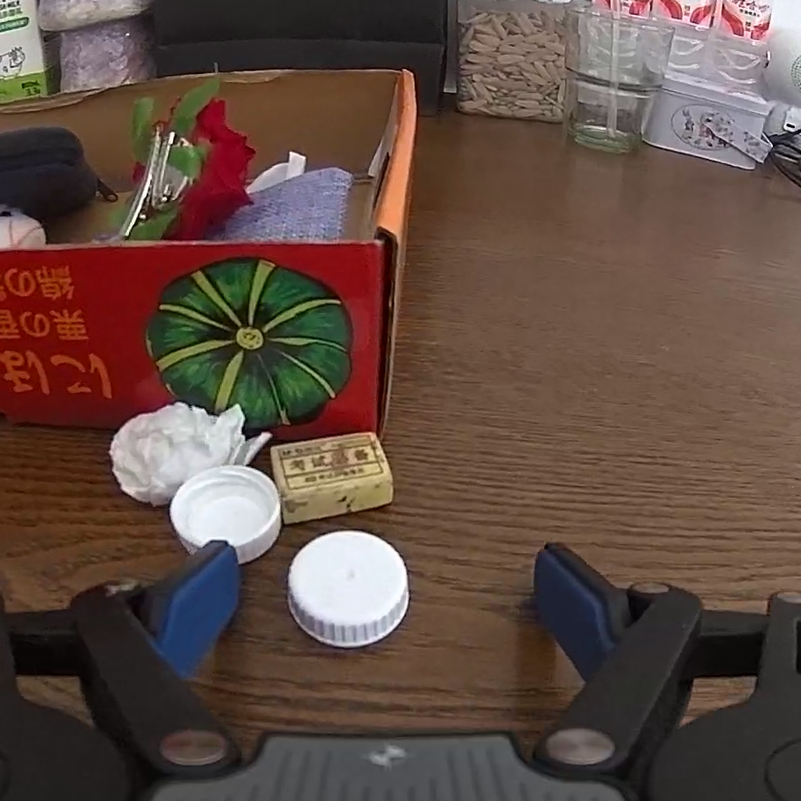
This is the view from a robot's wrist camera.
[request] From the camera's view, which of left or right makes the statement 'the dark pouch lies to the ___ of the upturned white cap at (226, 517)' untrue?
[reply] right
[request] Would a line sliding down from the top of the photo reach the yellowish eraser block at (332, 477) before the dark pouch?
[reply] no
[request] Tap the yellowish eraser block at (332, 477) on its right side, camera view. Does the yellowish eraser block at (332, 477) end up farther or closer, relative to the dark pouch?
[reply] closer
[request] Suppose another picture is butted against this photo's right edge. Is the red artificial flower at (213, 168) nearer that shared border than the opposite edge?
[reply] no
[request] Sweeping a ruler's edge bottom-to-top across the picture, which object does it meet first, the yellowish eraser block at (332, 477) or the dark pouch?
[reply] the yellowish eraser block
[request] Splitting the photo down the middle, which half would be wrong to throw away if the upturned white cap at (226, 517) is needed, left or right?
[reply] left
